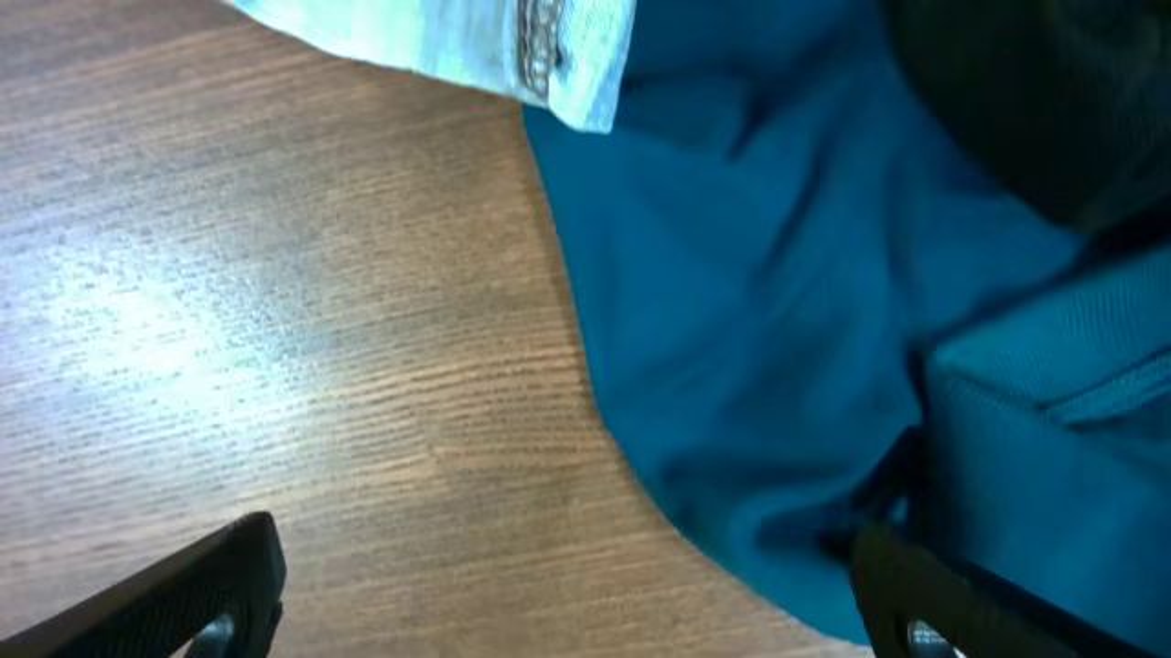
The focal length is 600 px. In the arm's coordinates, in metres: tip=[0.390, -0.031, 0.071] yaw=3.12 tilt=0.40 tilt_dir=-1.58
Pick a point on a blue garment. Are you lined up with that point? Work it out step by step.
Blue garment: pixel (794, 240)
Spot straight below the gripper: (582, 436)
Error right in the picture ≈ 0.054 m
Error up in the picture ≈ 0.055 m
Picture right, in the arm's axes = (cos(yaw), sin(yaw)) = (cos(3.12), sin(3.12)) = (-1.000, 0.022)
Picture up, in the arm's axes = (-sin(yaw), cos(yaw)) = (-0.022, -1.000)
Move = error right · picture right + error up · picture up = 0.054 · (-1.000, 0.022) + 0.055 · (-0.022, -1.000) = (-0.055, -0.054) m
Goal = tip + move = (0.390, -0.031) + (-0.055, -0.054) = (0.335, -0.085) m
Distance to move = √((-0.055)² + (-0.054)²) = 0.077 m
Lined up (within 0.02 m)? 0.077 ≥ 0.02, so no
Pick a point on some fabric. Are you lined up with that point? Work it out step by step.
Fabric: pixel (535, 52)
Spot straight below the gripper: (582, 436)
Error right in the picture ≈ -0.008 m
Error up in the picture ≈ 0.085 m
Picture right, in the arm's axes = (cos(yaw), sin(yaw)) = (cos(3.12), sin(3.12)) = (-1.000, 0.022)
Picture up, in the arm's axes = (-sin(yaw), cos(yaw)) = (-0.022, -1.000)
Move = error right · picture right + error up · picture up = -0.008 · (-1.000, 0.022) + 0.085 · (-0.022, -1.000) = (0.006, -0.085) m
Goal = tip + move = (0.390, -0.031) + (0.006, -0.085) = (0.396, -0.116) m
Distance to move = √(0.006² + (-0.085)²) = 0.085 m
Lined up (within 0.02 m)? 0.085 ≥ 0.02, so no
